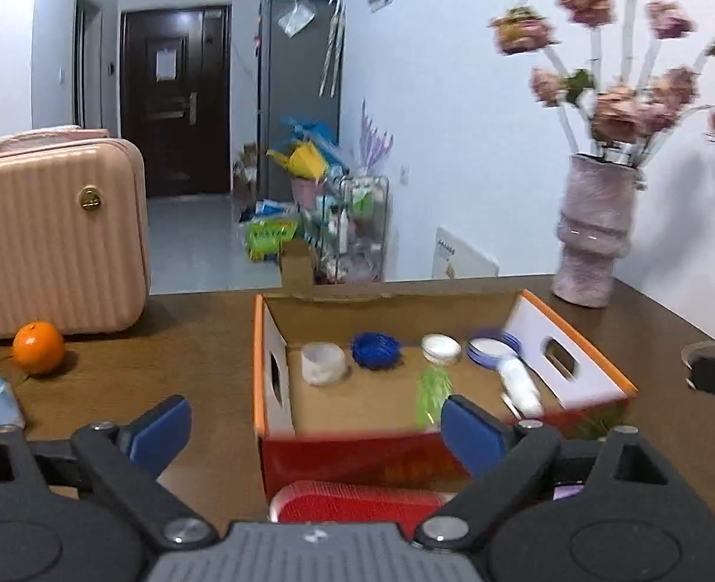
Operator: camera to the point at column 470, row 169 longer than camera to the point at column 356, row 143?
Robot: No
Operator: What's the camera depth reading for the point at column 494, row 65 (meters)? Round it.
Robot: 1.2 metres
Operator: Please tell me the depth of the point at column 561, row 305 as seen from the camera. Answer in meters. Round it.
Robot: 0.7 metres
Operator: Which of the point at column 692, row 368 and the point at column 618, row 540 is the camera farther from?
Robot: The point at column 692, row 368
